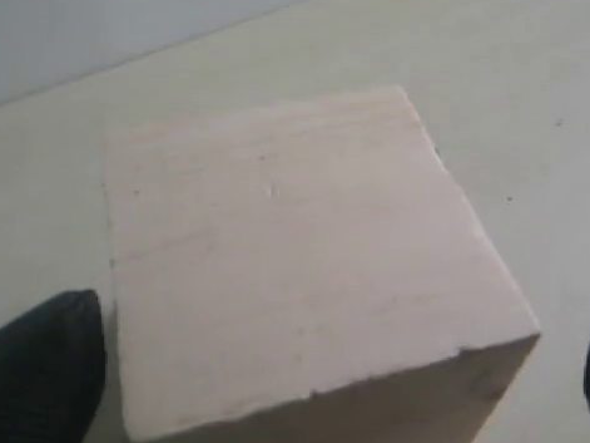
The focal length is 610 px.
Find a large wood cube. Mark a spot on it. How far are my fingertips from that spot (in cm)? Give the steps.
Where the fingertips would meet: at (355, 340), depth ≈ 12.0 cm
Large wood cube: at (328, 325), depth ≈ 11.5 cm
Forward = object depth − fingertip depth = 11.5 − 12.0 = -0.5 cm
Right of the fingertips ≈ -0.5 cm
Down from the fingertips ≈ -0.4 cm
Distance = √(forward² + right² + down²) = √((-0.5)² + (-0.5)² + (-0.4)²) = 0.8 cm
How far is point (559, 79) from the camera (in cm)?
30.3
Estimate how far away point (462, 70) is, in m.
0.301
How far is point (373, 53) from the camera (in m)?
0.304
